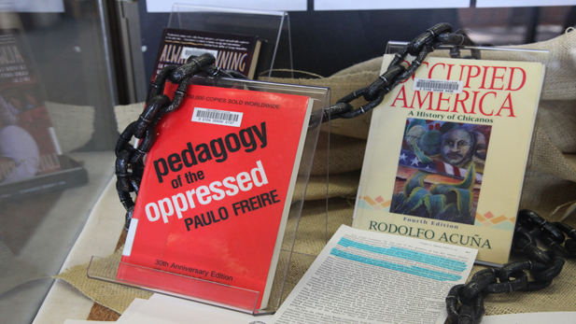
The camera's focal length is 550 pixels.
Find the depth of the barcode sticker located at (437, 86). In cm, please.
Roughly 60.4 cm.

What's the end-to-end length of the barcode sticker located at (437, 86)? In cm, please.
around 5.6 cm

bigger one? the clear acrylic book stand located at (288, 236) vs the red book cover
The clear acrylic book stand is the bigger object.

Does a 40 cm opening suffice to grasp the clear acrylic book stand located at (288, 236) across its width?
Yes

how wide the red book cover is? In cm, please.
That'd be about 14.2 cm.

